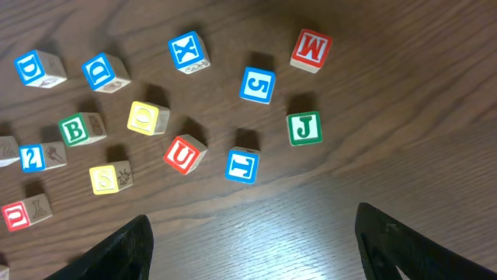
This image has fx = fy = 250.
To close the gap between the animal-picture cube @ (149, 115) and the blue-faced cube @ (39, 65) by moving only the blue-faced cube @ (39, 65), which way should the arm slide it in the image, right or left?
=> right
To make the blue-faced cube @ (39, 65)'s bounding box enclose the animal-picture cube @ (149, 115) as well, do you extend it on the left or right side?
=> right
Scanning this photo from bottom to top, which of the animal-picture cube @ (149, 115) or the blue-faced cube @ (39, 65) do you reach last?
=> the blue-faced cube
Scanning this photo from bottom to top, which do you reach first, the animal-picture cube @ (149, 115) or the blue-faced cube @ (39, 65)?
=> the animal-picture cube
